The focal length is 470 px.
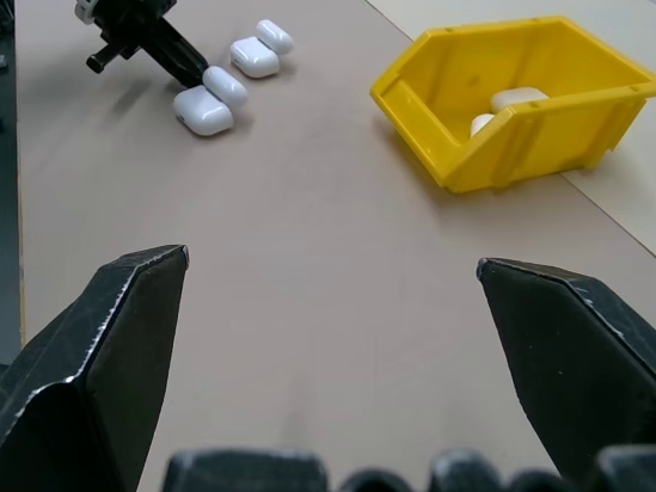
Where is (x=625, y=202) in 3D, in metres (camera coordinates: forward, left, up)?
(0.344, -0.211, 0.031)

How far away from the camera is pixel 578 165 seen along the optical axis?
0.366 meters

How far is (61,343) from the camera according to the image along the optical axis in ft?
0.194

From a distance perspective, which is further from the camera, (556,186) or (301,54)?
(301,54)

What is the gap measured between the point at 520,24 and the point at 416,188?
0.168 meters

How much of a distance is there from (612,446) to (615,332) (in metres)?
0.015

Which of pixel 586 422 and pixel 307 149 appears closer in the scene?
pixel 586 422

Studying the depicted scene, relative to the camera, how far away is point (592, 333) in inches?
2.72

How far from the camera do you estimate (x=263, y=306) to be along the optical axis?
25.9 cm

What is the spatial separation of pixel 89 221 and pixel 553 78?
1.237ft

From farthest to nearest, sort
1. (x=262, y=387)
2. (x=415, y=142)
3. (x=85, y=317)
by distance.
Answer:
(x=415, y=142), (x=262, y=387), (x=85, y=317)

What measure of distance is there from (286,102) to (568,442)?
36.4 cm

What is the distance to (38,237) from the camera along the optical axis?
10.81 inches

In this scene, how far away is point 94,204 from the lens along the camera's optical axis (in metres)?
0.298

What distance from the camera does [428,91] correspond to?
37.8 centimetres

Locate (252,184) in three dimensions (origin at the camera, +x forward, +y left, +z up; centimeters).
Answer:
(32.6, 5.2, 4.3)

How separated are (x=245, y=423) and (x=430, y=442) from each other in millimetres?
84

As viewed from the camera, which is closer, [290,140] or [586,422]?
[586,422]

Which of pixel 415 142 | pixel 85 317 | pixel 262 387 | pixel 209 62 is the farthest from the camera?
pixel 209 62

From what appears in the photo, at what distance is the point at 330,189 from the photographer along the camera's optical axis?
0.329 metres

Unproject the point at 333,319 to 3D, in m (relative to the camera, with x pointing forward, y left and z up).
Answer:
(0.259, -0.003, -0.040)

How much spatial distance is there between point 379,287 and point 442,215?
0.078m

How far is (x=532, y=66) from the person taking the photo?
0.403m
